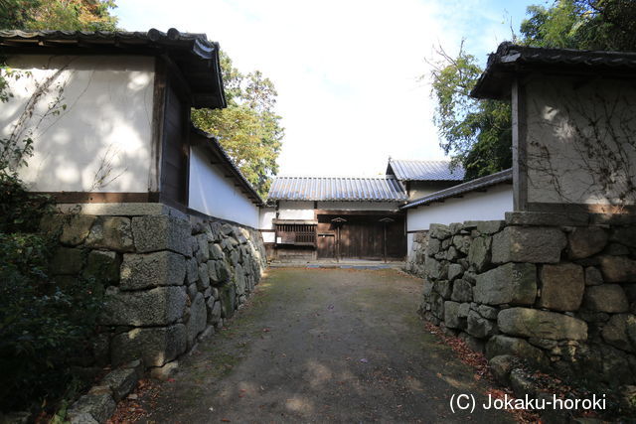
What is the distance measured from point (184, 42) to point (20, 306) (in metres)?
3.56

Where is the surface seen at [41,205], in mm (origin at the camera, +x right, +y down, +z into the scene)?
(-3848, -97, 4027)

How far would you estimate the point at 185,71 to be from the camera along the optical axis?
196 inches

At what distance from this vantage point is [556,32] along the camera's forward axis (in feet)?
25.0

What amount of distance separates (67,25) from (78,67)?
169 inches

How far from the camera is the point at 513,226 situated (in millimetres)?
4230

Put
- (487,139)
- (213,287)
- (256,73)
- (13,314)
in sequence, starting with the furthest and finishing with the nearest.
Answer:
(256,73) > (487,139) > (213,287) > (13,314)

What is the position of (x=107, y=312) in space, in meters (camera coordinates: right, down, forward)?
(-2.70, 1.29, 3.72)

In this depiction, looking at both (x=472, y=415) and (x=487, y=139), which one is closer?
(x=472, y=415)

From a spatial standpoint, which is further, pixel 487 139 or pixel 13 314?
pixel 487 139

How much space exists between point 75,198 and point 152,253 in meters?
1.47

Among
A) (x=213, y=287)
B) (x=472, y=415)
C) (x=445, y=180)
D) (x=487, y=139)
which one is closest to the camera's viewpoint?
(x=472, y=415)

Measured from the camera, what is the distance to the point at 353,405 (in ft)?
10.8

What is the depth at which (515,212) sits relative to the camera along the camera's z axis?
4.30 metres

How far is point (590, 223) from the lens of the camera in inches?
171

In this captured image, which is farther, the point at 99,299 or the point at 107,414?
the point at 99,299

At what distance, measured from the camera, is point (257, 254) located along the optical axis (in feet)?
38.5

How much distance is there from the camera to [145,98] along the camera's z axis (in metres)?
4.25

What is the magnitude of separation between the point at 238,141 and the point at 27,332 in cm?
1264

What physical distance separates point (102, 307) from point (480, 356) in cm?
534

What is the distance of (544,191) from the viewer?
14.4 ft

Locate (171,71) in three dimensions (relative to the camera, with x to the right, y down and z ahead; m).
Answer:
(-2.28, -2.18, 4.51)

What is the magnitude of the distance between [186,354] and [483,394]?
13.3 feet
